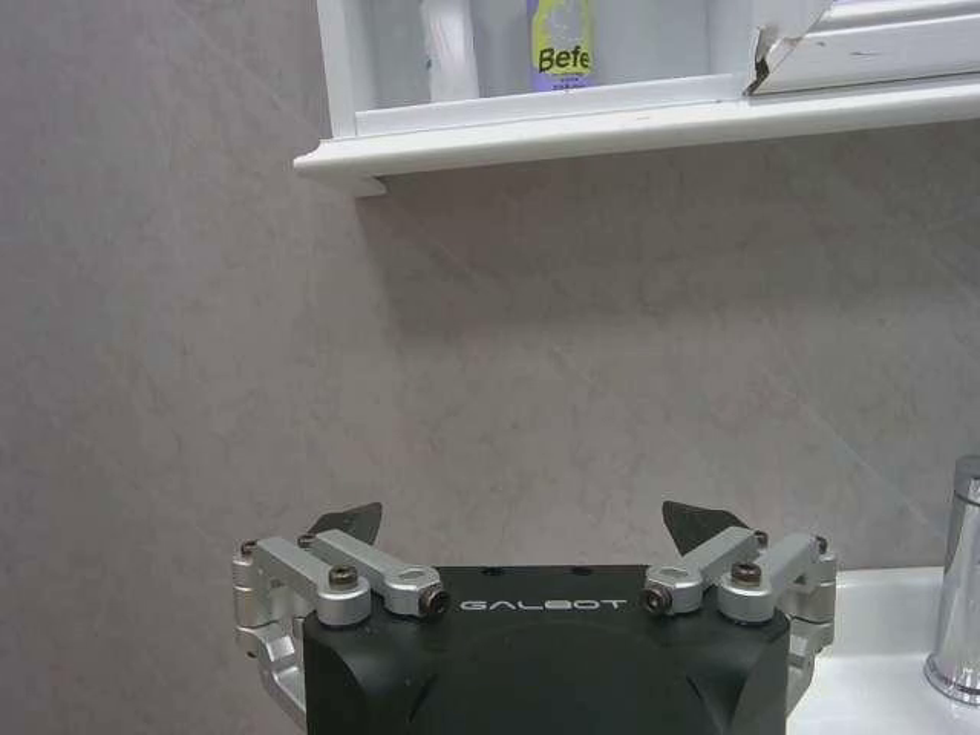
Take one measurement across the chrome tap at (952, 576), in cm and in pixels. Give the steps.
Real size ≈ 16.5 cm
Opposite edges: (952, 495), (952, 699)
Apparent size = 699 - 495 = 204 px
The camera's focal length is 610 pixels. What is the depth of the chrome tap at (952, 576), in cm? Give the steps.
Distance from the camera = focal length · real size / apparent size = 610 · 16.5 / 204 = 49.3 cm
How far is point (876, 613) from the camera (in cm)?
52.2
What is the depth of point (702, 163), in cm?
49.5
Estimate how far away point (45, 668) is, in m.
0.62
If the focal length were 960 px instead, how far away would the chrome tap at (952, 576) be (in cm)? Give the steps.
Distance from the camera = focal length · real size / apparent size = 960 · 16.5 / 204 = 77.6 cm
